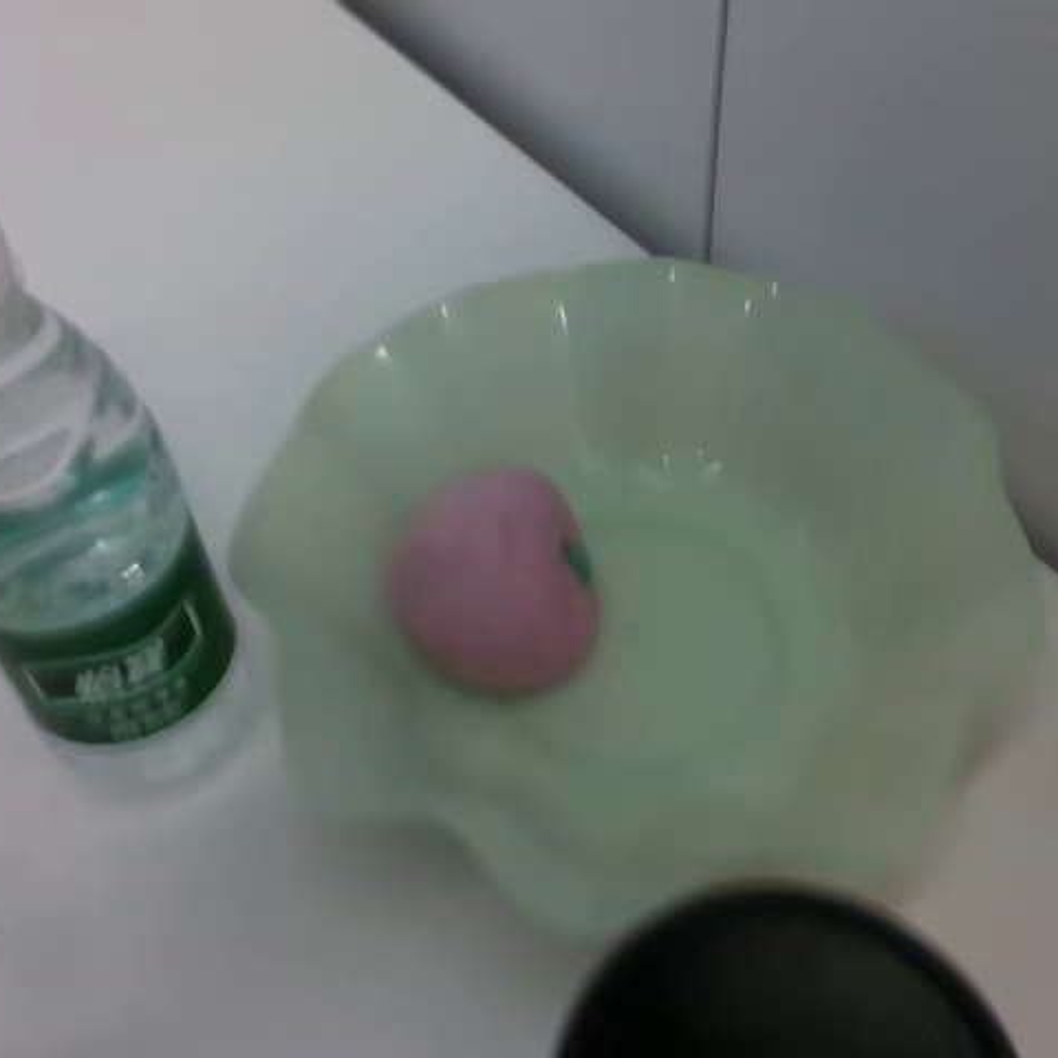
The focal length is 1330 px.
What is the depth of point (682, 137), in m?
0.50
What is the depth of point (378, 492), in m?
0.41
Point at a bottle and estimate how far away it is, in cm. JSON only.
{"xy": [51, 554], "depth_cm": 30.4}
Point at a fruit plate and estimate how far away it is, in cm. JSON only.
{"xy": [834, 664], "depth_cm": 40.0}
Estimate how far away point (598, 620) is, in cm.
40.6
